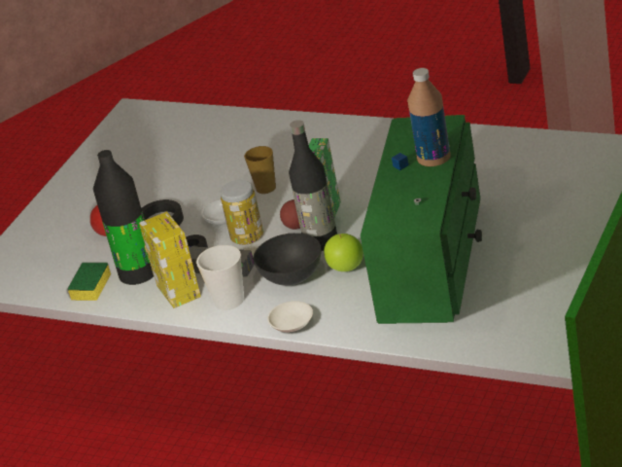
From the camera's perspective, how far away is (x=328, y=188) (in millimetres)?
3671

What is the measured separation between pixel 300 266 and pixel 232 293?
18.2 centimetres

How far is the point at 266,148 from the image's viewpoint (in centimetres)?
393.2

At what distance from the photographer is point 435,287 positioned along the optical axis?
340.0 cm

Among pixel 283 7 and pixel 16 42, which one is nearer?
pixel 16 42

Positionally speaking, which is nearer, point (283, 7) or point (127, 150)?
point (127, 150)

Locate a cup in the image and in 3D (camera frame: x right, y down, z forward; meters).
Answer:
[223,275], at (-0.180, 0.087, 3.544)

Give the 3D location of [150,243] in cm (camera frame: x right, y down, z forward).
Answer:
(-33.5, 2.1, 360.4)

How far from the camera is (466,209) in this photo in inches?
140.85

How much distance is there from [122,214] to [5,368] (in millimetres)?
1670

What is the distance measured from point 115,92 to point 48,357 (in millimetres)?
1551

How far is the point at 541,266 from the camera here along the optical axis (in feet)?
11.633

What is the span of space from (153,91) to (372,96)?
2.813 ft

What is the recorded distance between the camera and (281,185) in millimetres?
3964

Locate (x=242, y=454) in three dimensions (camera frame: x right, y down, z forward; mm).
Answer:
(-185, 596, 4663)

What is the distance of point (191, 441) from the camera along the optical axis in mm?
4745

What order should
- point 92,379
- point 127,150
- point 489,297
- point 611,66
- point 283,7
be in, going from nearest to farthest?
point 489,297, point 127,150, point 92,379, point 611,66, point 283,7

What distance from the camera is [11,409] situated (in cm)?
499.8
